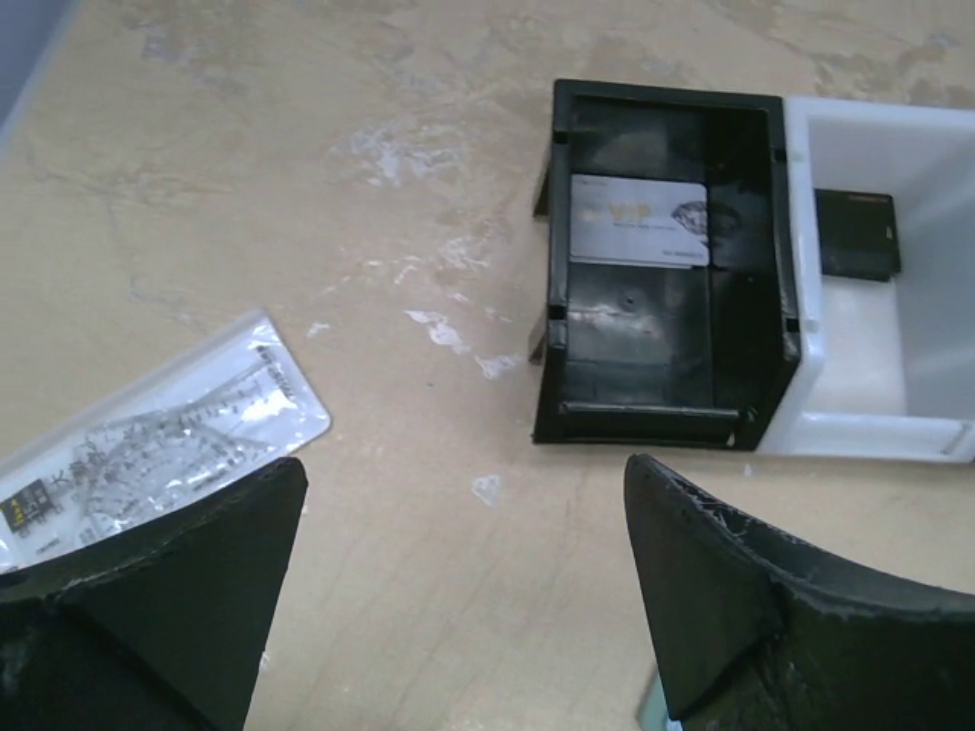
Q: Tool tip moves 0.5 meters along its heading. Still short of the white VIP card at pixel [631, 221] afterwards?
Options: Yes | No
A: No
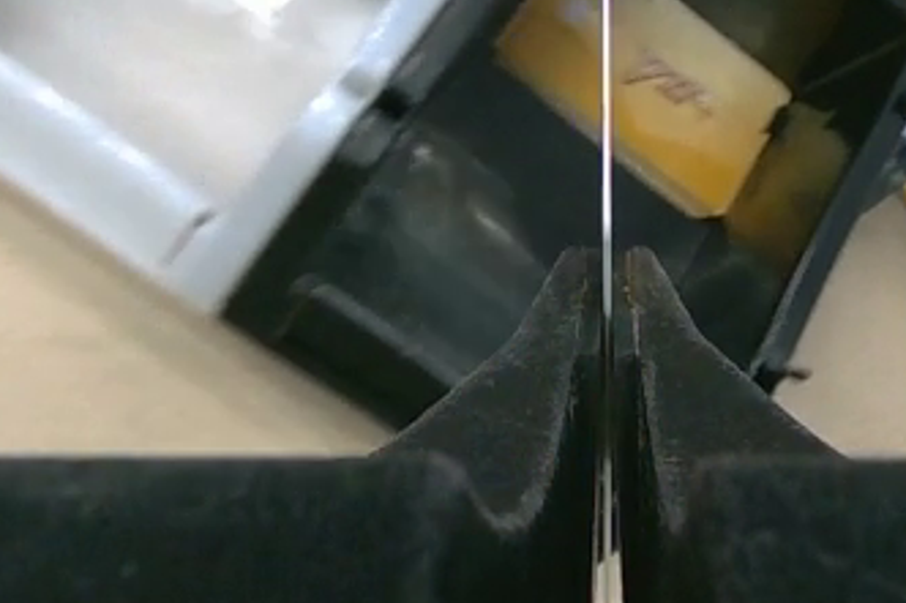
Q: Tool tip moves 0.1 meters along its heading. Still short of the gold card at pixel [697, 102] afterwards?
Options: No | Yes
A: Yes
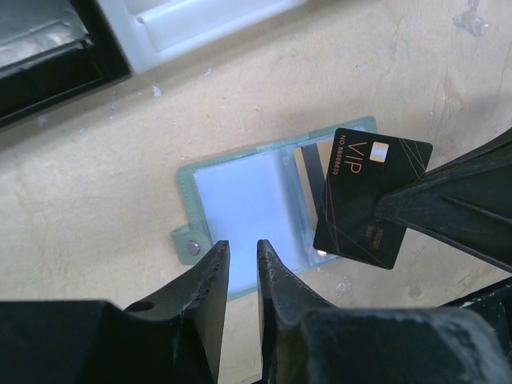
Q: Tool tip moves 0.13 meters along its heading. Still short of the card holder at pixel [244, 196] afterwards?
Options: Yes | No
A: No
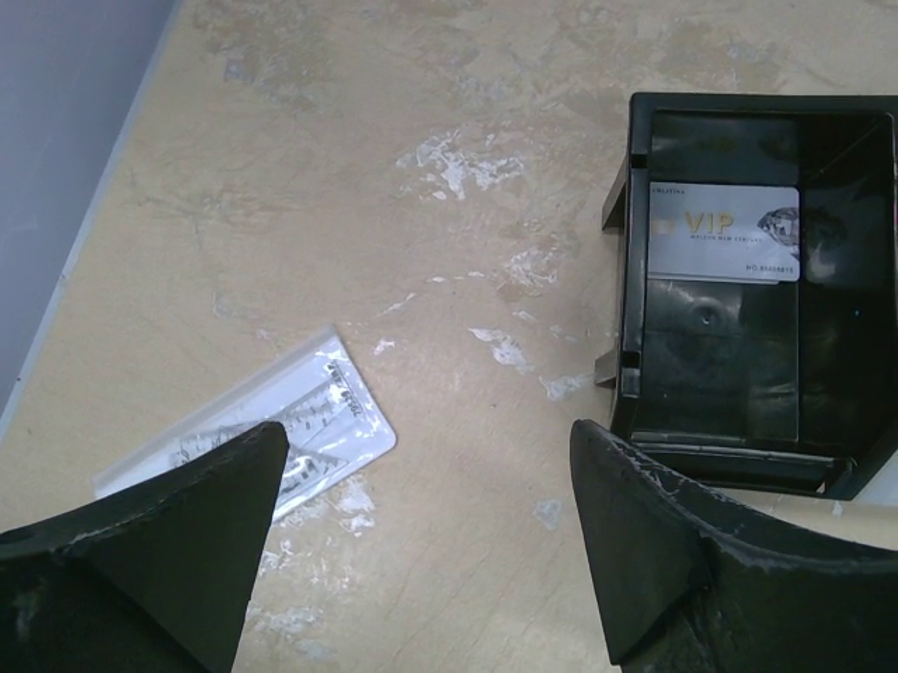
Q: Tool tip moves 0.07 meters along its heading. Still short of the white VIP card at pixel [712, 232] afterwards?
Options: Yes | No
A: Yes
